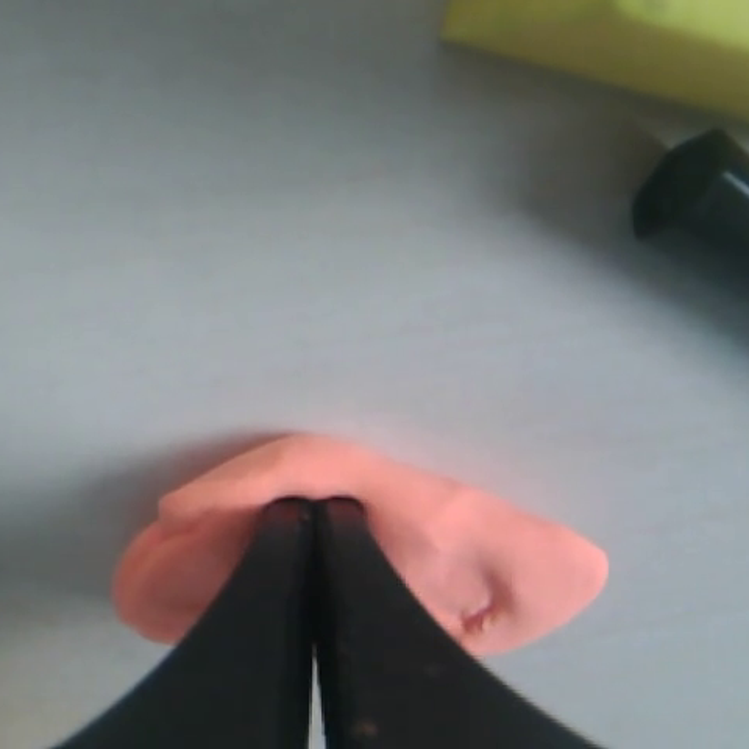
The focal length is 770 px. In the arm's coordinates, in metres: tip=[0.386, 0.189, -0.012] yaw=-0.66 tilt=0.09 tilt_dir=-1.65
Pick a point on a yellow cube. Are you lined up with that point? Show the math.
Yellow cube: pixel (723, 55)
Where the gripper would land: (314, 543)
Offset right in the image ≈ 0.042 m
Offset up in the image ≈ 0.075 m
Image right, in the arm's axes = (cos(yaw), sin(yaw)) = (cos(-0.66), sin(-0.66)) = (0.790, -0.613)
Image up, in the arm's axes = (-sin(yaw), cos(yaw)) = (0.613, 0.790)
Move = offset right * image right + offset up * image up = 0.042 * (0.790, -0.613) + 0.075 * (0.613, 0.790) = (0.079, 0.034) m
Target = tip + move = (0.386, 0.189) + (0.079, 0.034) = (0.465, 0.223) m
Length of the move = sqrt(0.079^2 + 0.034^2) = 0.086 m
Lined up (within 0.02 m)? 0.086 >= 0.02, so no
